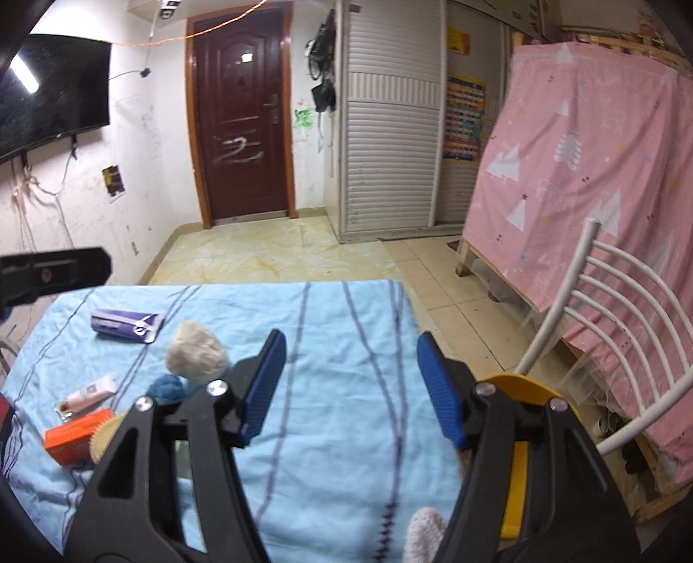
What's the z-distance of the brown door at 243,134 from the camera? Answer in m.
Close to 1.94 m.
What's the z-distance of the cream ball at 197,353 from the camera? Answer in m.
Close to 0.18 m.
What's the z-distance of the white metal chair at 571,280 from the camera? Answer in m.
Close to 0.37 m.
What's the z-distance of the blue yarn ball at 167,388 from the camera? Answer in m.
Close to 0.15 m.
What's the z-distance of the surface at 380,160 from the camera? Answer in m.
Close to 1.70 m.
